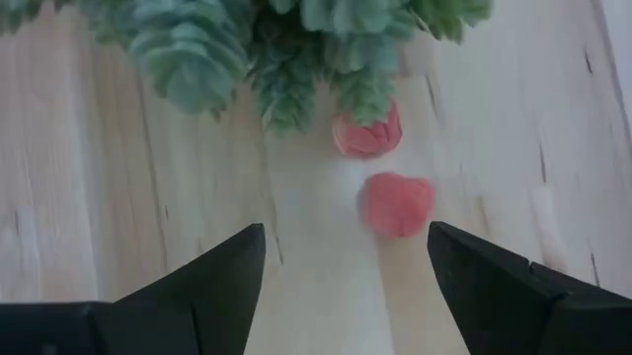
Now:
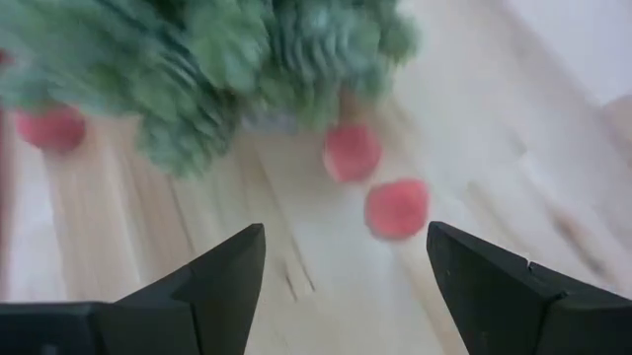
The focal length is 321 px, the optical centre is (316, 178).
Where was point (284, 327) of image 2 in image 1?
hidden
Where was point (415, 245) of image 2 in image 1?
[403, 245]
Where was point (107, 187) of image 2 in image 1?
[56, 82]
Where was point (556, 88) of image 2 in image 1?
[607, 116]
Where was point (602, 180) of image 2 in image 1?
[608, 230]
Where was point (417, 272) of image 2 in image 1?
[396, 273]
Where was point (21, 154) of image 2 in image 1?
out of view
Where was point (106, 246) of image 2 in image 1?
[49, 155]
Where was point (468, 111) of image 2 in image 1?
[506, 115]
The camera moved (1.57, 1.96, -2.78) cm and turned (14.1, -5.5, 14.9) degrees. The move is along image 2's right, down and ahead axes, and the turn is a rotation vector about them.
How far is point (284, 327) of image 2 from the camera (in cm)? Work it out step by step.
In image 1: hidden, so can't triangulate
Estimated depth ≈ 16.1 cm
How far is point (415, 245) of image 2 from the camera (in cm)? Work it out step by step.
In image 1: (403, 245)
Lens distortion: small
Corrected for the turn = (403, 245) rotated by (-14.1, 5.5, -14.9) degrees = (473, 304)
Shift in y = 304 − 245 = 59 px
Pixels from centre = 304 − 178 = 126 px
Depth = (focal length × move down − pixels from centre × move ahead) / shift = (321 × 1.96 − 126 × (-2.78)) / 59 = (629.16 − (-350.28)) / 59 = 979.44 / 59 = 16.6 cm
